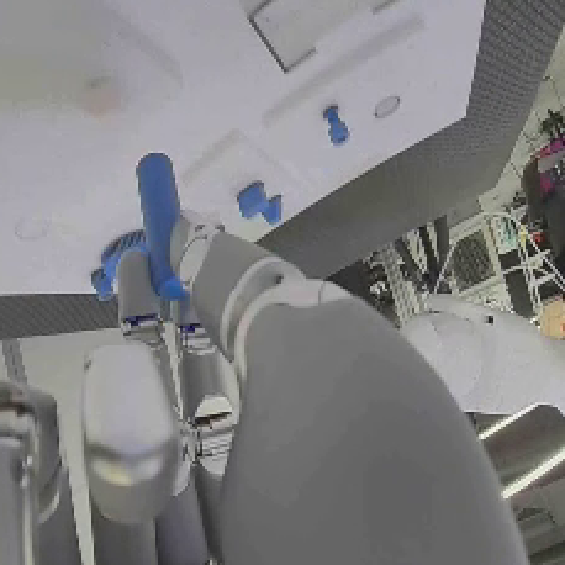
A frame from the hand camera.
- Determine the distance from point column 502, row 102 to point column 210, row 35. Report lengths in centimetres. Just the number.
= 31.8
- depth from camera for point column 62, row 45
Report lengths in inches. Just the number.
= 4.2
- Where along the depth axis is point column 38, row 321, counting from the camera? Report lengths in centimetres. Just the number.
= 30.4
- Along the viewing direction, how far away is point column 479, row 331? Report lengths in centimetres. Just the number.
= 34.6
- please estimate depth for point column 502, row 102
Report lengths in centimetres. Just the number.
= 30.3
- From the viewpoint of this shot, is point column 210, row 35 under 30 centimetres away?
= yes
